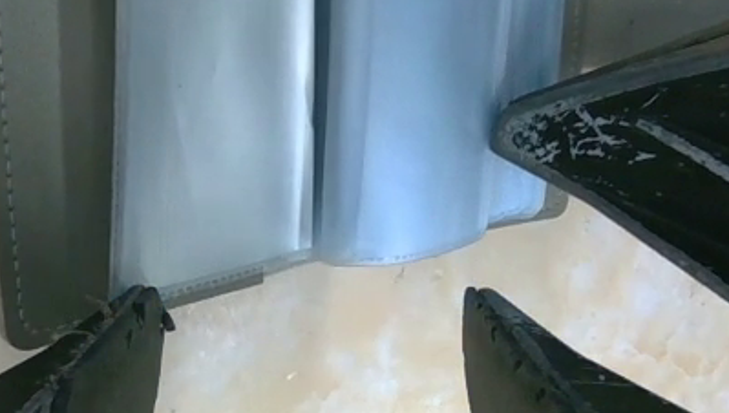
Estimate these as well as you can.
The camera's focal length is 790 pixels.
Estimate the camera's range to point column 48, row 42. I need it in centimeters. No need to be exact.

15

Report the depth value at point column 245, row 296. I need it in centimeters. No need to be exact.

18

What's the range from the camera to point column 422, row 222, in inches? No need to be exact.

7

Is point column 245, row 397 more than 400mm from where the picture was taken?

No

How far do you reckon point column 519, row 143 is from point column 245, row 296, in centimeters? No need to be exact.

7

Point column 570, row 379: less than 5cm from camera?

No

